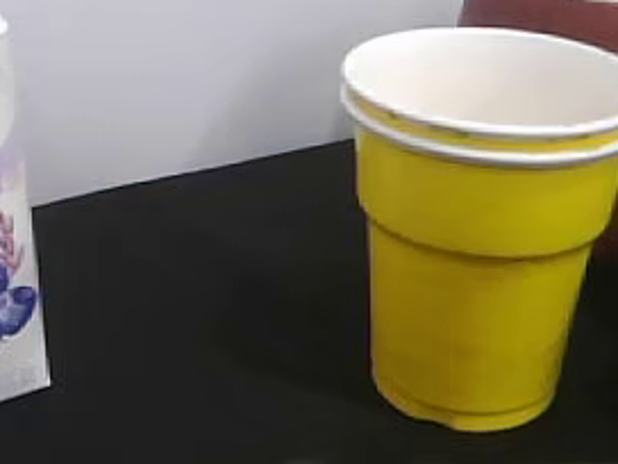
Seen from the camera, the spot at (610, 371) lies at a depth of 29.9 cm.
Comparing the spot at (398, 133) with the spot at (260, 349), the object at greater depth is the spot at (260, 349).
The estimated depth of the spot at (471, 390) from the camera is 27.1 cm.
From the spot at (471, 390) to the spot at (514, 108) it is 7.4 cm.
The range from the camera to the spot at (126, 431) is 27.2 cm.
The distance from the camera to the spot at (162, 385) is 29.1 cm.
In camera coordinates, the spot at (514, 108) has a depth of 28.9 cm.
